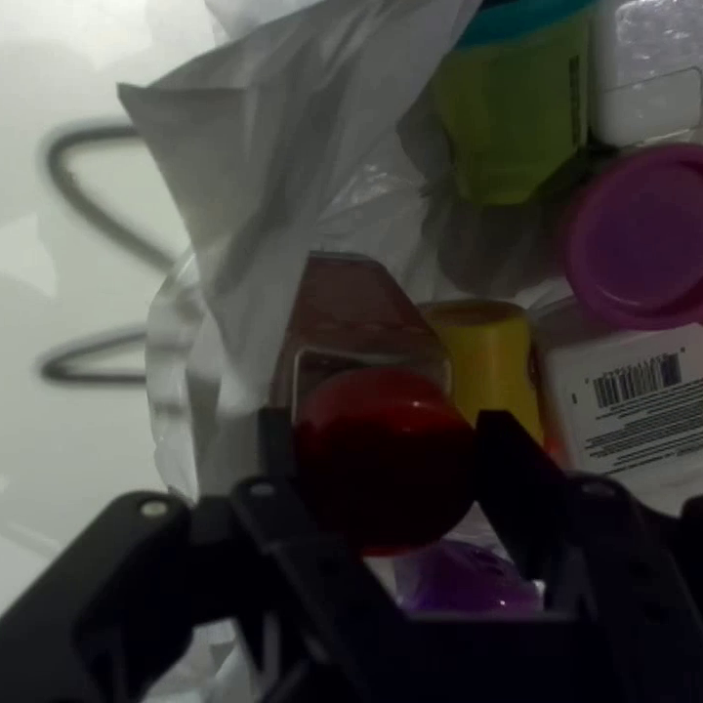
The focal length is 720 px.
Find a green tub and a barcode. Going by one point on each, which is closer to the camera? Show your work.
Green tub: at (513, 112), depth ~ 19.1 cm
Barcode: at (637, 381), depth ~ 23.1 cm
Comparison: 19.1 < 23.1
Answer: green tub
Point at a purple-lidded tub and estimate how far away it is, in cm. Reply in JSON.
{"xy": [665, 234], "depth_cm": 19.4}
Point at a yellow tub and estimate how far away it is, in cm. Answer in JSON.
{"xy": [494, 367], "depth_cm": 22.7}
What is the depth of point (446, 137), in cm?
21.1
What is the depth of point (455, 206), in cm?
23.8
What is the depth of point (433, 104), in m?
0.215
